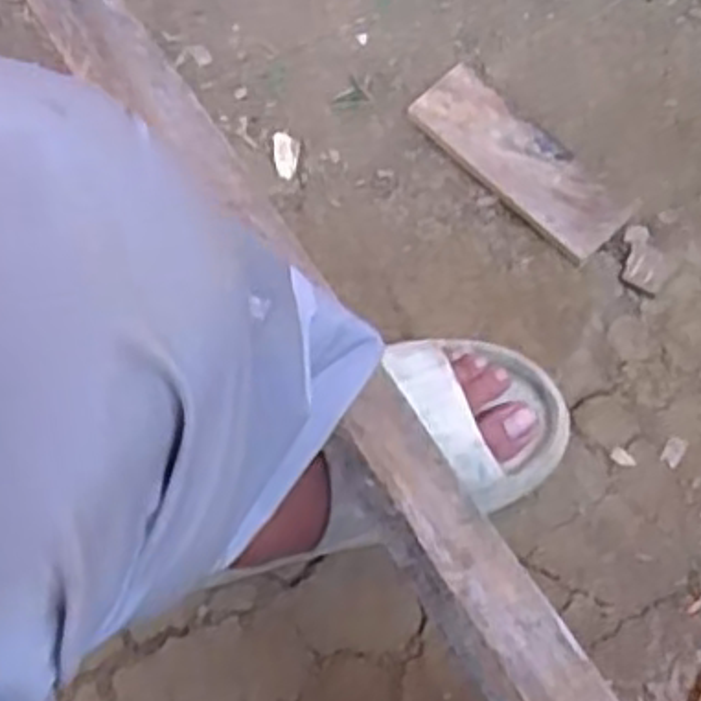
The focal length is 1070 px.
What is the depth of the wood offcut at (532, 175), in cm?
78.4
